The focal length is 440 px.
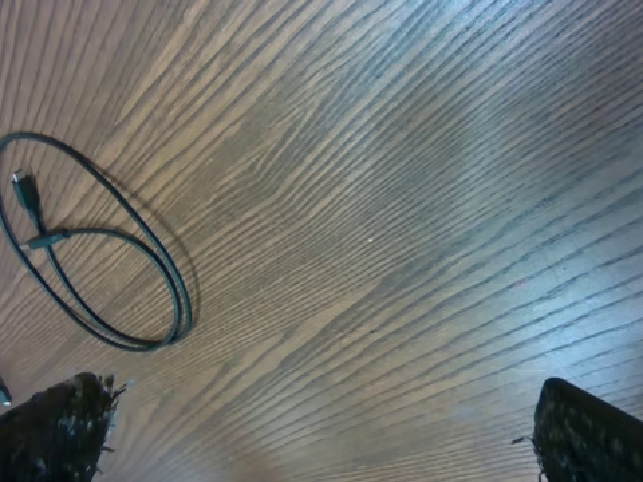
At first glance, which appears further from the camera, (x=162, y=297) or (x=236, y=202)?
(x=162, y=297)

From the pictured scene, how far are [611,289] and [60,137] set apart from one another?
12.75 inches

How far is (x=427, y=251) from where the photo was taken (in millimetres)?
214

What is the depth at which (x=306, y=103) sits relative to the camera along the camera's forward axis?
20.4 cm

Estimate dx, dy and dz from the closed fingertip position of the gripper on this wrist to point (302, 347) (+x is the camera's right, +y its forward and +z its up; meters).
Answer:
(-0.013, 0.188, -0.035)

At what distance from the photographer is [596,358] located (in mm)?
203

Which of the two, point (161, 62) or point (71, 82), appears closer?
point (161, 62)

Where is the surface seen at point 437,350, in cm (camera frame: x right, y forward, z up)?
(6.4, 23.9, -6.0)

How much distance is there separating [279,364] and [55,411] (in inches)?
9.12

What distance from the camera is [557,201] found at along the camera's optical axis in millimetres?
178

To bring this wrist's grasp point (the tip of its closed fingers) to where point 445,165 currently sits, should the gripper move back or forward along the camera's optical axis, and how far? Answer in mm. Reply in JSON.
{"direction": "forward", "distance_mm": 96}

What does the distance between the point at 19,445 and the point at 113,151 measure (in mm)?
236

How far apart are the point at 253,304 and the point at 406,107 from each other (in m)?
0.159

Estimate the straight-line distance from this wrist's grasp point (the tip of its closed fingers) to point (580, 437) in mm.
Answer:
50

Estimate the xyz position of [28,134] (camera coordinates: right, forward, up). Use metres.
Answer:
(-0.198, 0.294, 0.072)

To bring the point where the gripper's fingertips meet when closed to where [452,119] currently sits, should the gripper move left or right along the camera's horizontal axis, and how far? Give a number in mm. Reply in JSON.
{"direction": "right", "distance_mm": 54}

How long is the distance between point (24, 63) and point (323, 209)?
0.209m

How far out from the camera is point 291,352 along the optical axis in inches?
11.39

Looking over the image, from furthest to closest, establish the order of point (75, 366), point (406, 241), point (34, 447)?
point (75, 366) > point (406, 241) > point (34, 447)

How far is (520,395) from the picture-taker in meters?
0.231

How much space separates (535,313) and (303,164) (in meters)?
0.134

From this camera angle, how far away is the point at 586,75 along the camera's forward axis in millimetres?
155

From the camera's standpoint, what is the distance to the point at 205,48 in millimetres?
212

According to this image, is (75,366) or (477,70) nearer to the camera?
(477,70)

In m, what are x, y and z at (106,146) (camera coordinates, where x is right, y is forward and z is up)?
(-0.134, 0.271, 0.059)

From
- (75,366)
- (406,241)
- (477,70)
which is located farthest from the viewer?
(75,366)

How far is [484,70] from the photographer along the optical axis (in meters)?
0.168
